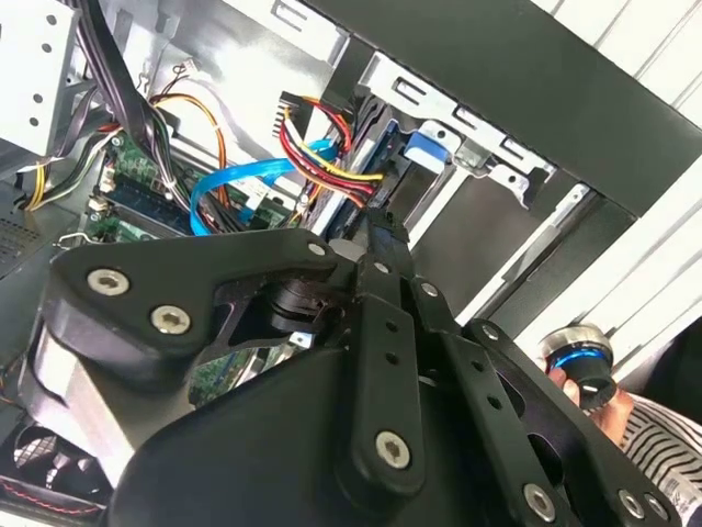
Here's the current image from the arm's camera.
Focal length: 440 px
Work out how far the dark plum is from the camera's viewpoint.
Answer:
Can't see any dark plum.
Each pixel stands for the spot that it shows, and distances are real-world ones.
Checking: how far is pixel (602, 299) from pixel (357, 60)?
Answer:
36.3 cm.
